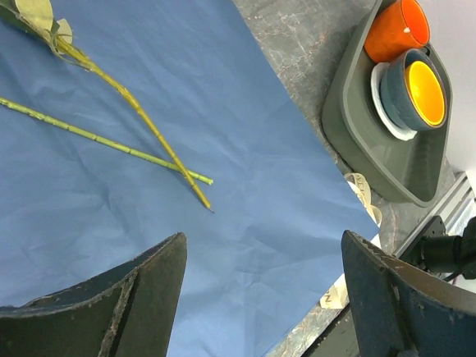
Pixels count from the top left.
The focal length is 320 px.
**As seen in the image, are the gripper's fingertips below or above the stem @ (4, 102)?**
below

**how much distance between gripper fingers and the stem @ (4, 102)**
24.2 cm

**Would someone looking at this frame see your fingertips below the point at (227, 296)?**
no

